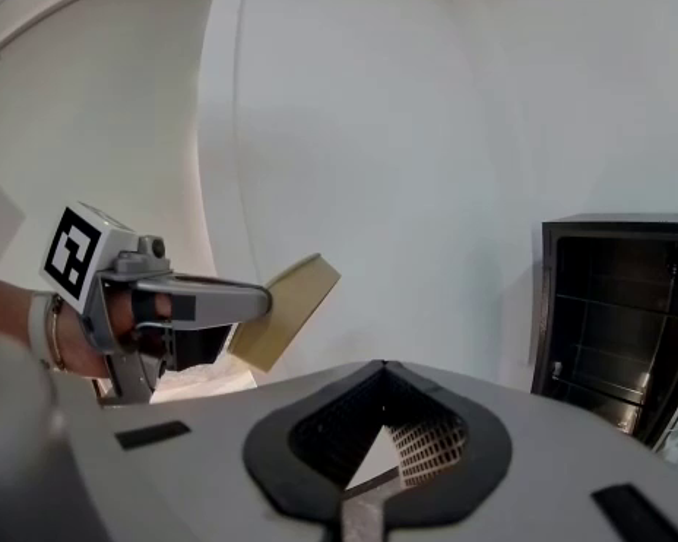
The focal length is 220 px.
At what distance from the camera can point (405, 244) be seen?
0.65 m

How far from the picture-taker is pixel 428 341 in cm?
72.1

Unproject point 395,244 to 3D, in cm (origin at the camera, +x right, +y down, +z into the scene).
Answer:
(16.7, -7.9, 64.2)

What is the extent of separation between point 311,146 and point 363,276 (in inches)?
15.14

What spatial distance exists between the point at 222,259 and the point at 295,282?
0.39m

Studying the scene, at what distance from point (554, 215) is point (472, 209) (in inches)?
12.44

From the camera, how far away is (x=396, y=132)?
598 millimetres

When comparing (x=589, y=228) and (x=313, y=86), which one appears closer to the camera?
(x=589, y=228)

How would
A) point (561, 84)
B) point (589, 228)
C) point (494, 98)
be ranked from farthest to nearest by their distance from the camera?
point (494, 98), point (561, 84), point (589, 228)

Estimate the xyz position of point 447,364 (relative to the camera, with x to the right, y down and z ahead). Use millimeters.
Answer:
(411, 376, 761)

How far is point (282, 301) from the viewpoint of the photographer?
0.678 ft

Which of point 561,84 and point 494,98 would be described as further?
point 494,98

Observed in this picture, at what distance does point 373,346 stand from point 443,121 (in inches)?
32.20

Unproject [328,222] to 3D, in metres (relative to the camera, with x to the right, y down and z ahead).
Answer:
(-0.031, -0.128, 0.586)

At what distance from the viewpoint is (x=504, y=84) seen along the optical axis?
541 mm

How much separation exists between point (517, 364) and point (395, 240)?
2.834 feet

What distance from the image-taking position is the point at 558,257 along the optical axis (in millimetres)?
352

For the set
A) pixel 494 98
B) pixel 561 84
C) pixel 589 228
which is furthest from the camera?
pixel 494 98

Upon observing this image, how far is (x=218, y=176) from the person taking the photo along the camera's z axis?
0.50m

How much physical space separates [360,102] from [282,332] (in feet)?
2.19

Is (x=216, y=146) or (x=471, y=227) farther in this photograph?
(x=471, y=227)

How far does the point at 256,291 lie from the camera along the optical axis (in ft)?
0.61

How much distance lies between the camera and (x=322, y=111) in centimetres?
53.9
